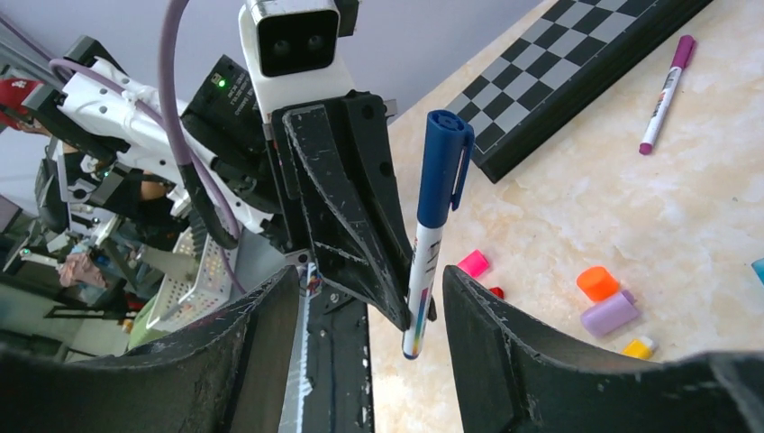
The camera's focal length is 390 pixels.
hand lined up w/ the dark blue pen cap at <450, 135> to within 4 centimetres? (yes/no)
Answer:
no
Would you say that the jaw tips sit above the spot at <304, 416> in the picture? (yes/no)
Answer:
yes
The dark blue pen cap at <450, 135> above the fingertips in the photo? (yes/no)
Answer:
yes
